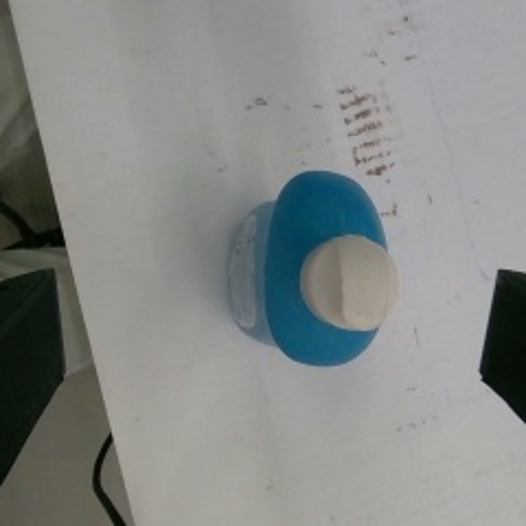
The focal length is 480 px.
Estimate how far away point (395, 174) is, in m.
0.37
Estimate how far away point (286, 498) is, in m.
0.35
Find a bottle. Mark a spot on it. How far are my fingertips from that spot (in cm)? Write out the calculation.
Where the fingertips would meet: pixel (264, 290), depth ≈ 11.2 cm
Bottle: pixel (314, 279), depth ≈ 16.5 cm
Forward = object depth - fingertip depth = 16.5 - 11.2 = 5.3 cm
Right of the fingertips ≈ 2.1 cm
Down from the fingertips ≈ -0.1 cm
Distance = sqrt(forward^2 + right^2 + down^2) = sqrt(5.3^2 + 2.1^2 + (-0.1)^2) = 5.7 cm
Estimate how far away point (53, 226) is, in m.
0.94
